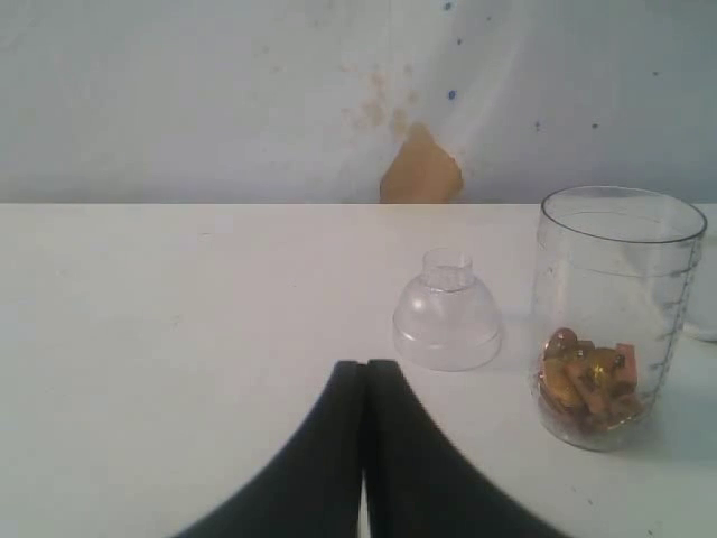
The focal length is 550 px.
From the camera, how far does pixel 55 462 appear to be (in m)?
0.300

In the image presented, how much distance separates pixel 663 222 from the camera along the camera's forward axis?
0.263 meters

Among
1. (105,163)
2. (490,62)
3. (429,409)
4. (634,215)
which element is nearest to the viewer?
(634,215)

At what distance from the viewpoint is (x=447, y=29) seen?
0.530m

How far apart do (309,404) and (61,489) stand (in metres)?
0.134

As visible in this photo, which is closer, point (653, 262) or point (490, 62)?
point (653, 262)

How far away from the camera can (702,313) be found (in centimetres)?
39.4

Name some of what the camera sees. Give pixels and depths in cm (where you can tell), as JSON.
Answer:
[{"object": "measuring cup", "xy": [615, 313], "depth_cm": 25.0}, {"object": "clear dome cap", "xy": [448, 319]}]

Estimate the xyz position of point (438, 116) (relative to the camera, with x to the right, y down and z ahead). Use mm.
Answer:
(85, -133, 572)

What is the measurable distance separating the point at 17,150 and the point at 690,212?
0.663 metres

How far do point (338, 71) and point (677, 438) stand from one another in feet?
1.398

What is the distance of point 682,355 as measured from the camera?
355 millimetres

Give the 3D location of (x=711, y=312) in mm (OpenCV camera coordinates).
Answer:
(252, 48, 395)

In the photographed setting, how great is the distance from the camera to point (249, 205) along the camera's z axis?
61.7 cm

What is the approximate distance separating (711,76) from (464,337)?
394 millimetres

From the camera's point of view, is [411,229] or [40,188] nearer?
[411,229]

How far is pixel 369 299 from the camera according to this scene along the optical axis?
43.1cm

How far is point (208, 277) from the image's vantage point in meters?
0.473
